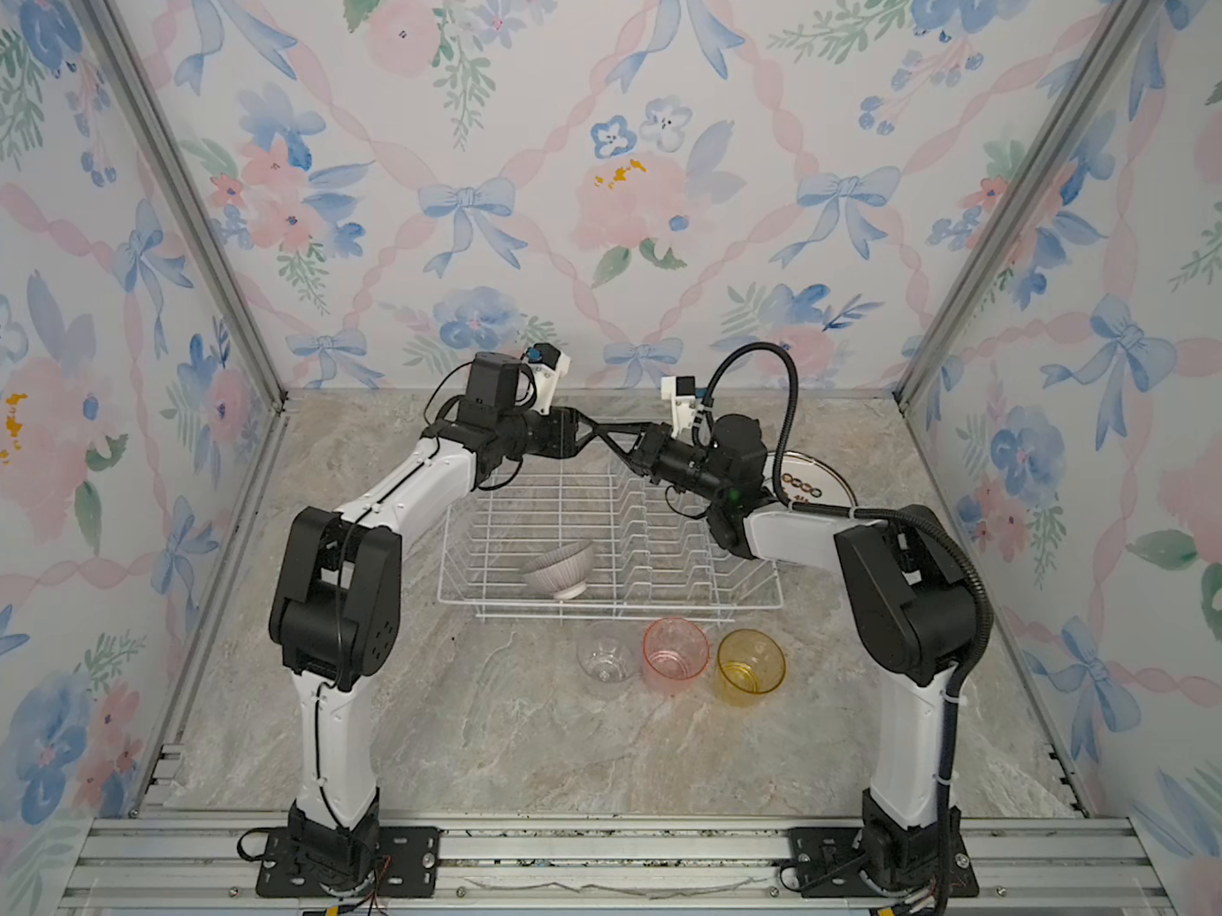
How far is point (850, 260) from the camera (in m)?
1.054
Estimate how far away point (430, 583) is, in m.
0.984
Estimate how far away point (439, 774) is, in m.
0.819
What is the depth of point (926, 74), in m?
0.847
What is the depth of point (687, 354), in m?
1.202
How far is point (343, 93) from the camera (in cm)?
86.7
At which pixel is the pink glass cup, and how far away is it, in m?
(674, 657), 0.906 m
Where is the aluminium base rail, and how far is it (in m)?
(506, 889), 0.742 m
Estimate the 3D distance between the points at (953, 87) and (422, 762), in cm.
110.0
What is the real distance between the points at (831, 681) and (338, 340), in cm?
95.9
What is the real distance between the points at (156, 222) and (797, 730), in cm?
110.3
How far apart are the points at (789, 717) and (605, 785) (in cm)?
25.9
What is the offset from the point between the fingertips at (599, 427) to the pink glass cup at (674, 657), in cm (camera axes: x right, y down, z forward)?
10.2, 31.6, -0.9
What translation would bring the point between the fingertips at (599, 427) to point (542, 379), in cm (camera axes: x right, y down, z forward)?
-7.8, -6.0, -5.3
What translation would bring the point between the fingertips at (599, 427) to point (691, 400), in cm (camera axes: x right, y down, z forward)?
12.0, -3.4, -3.4
